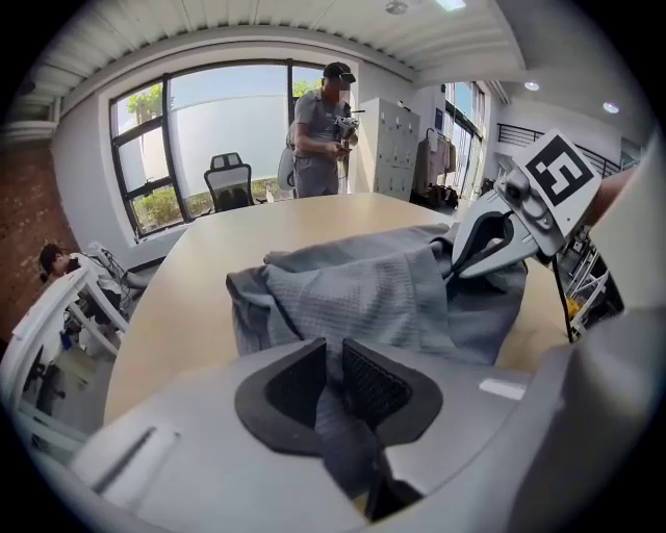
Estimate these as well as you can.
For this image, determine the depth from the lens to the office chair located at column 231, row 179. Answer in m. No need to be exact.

Approx. 1.4 m

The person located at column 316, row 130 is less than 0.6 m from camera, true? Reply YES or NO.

NO

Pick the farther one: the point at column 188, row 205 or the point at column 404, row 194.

The point at column 404, row 194

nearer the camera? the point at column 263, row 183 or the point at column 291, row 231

The point at column 291, row 231

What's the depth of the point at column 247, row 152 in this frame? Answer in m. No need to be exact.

Approx. 1.8 m

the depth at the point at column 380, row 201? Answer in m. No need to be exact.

Approx. 0.7 m

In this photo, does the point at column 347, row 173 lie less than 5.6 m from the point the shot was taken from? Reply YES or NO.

YES

